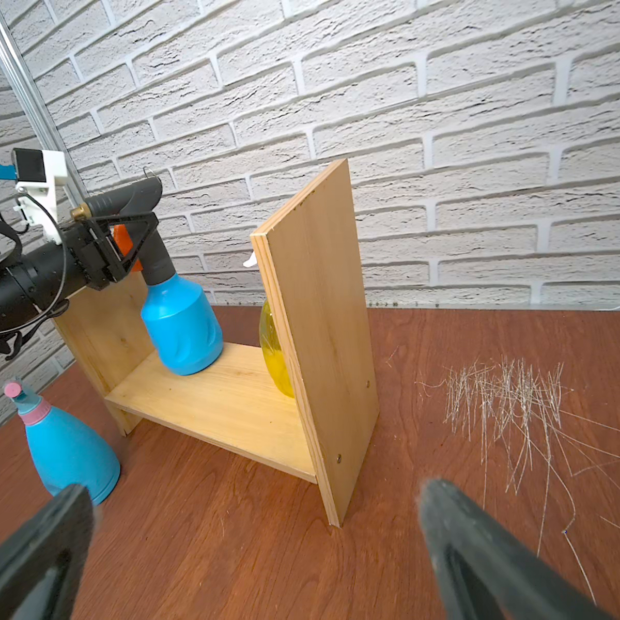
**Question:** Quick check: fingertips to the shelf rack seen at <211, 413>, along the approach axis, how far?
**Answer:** About 26.8 cm

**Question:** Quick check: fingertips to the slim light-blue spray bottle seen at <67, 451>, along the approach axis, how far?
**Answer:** About 24.3 cm

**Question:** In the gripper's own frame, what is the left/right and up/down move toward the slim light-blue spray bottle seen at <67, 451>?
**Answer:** Left by 23.9 cm; down by 25.4 cm

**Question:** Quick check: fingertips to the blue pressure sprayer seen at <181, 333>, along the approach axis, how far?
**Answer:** About 33.5 cm

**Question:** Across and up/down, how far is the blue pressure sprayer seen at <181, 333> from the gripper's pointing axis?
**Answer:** Left by 10.9 cm; down by 15.1 cm

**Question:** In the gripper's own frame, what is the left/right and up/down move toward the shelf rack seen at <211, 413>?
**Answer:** Left by 6.4 cm; down by 21.8 cm

